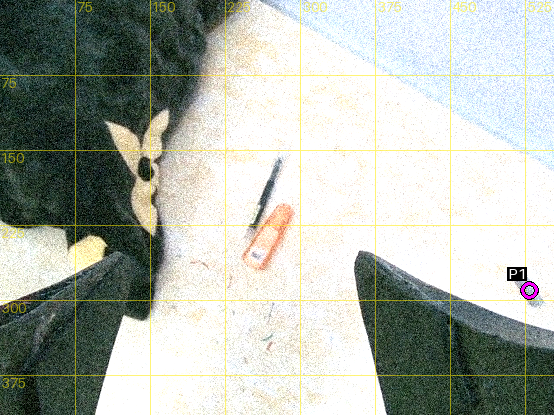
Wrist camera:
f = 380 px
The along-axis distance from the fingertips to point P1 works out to 10.5 centimetres.
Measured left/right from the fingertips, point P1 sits 29.4 centimetres to the right.
